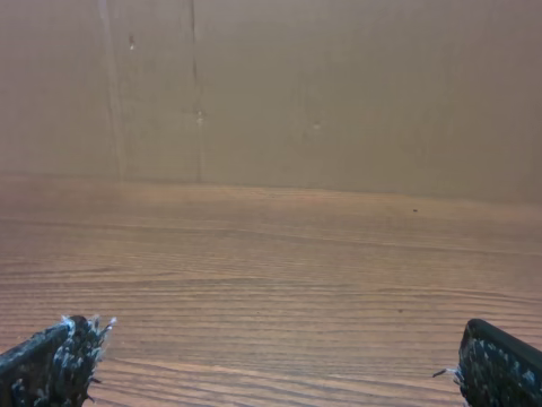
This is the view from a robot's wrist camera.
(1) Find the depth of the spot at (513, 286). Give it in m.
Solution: 0.401
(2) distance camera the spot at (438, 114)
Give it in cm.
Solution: 56.5
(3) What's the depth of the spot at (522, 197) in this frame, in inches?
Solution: 23.9
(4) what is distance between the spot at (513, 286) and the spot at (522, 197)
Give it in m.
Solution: 0.279
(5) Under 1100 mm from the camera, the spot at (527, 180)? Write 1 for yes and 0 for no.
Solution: 1
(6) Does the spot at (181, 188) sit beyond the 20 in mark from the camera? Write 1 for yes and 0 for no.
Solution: 1
